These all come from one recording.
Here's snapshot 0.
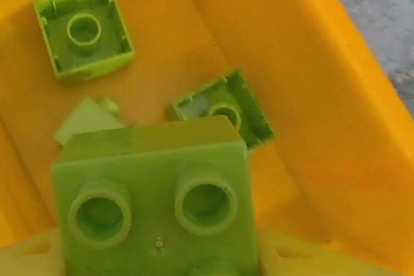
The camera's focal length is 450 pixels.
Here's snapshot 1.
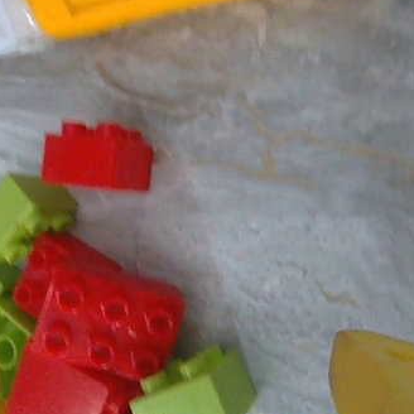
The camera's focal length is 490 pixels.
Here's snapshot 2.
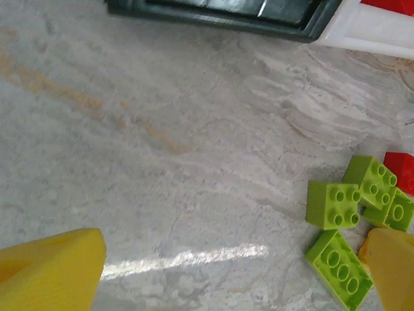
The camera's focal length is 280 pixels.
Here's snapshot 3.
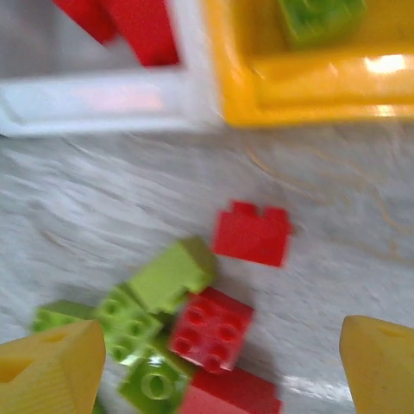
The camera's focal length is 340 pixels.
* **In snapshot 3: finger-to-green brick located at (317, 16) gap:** 13.4 centimeters
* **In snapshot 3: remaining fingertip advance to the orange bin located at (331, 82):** 6.5 centimeters
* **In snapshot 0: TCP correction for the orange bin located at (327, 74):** right by 5.0 centimeters and up by 1.4 centimeters
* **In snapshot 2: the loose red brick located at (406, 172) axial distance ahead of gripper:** 12.9 centimeters
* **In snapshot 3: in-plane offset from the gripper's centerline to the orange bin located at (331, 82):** right by 4.2 centimeters and up by 6.0 centimeters
